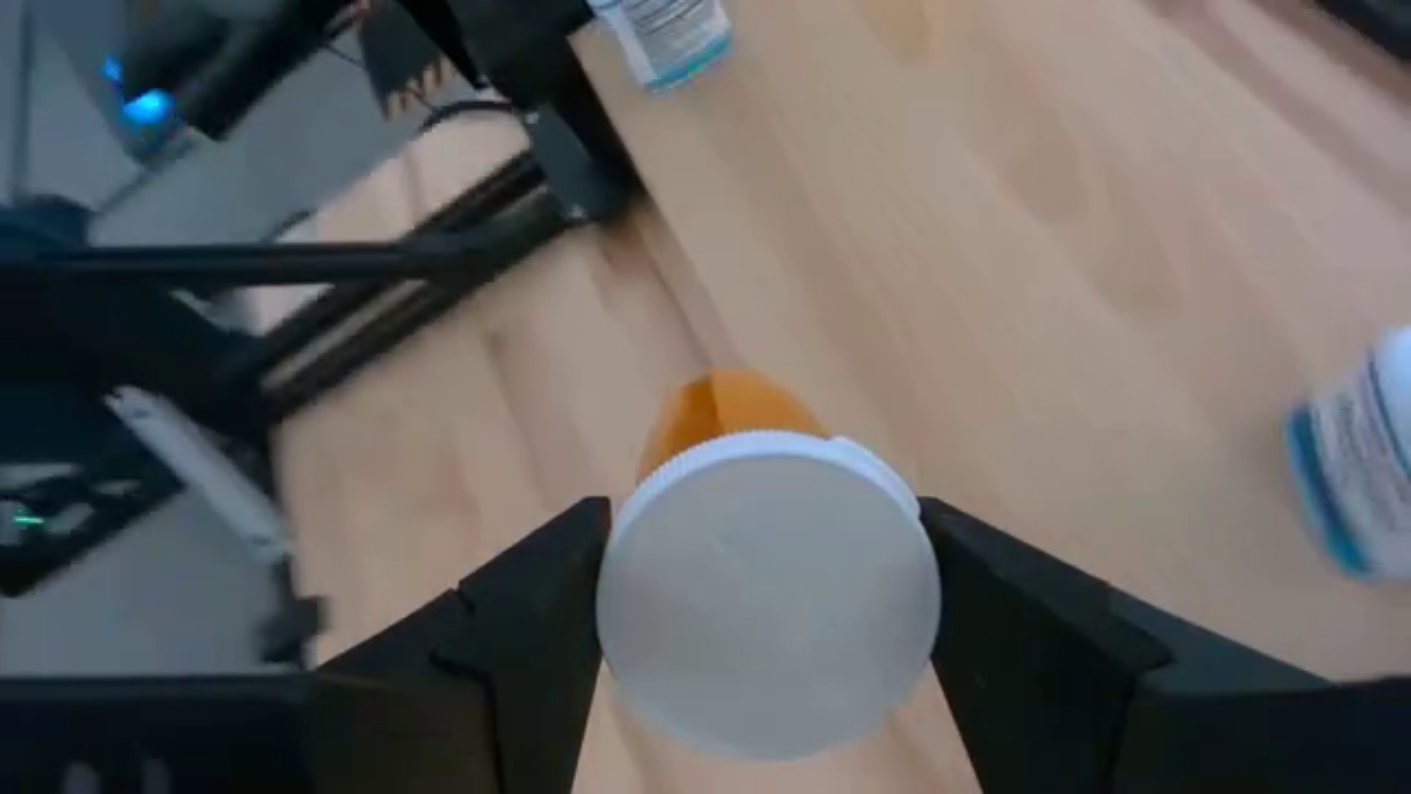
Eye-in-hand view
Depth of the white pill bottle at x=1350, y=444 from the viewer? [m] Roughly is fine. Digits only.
0.17
